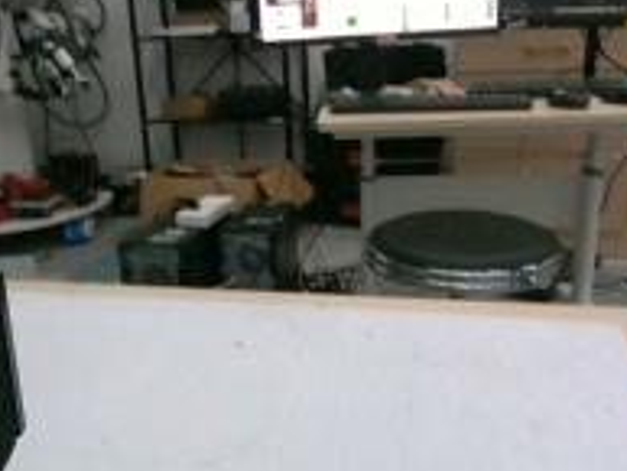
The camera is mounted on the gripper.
Prompt: Along the viewing direction, how far away is the point at (x=482, y=186)? Measure in metres.
Response: Around 1.96 m

Prompt: Estimate the camera's range to the white mat at (x=313, y=443). Measure in metres. If it isn't there, say "absent".
Response: Around 0.34 m

Prompt: Which is nearer to us in this shot, the point at (x=550, y=342) or the point at (x=609, y=293)?
Response: The point at (x=550, y=342)

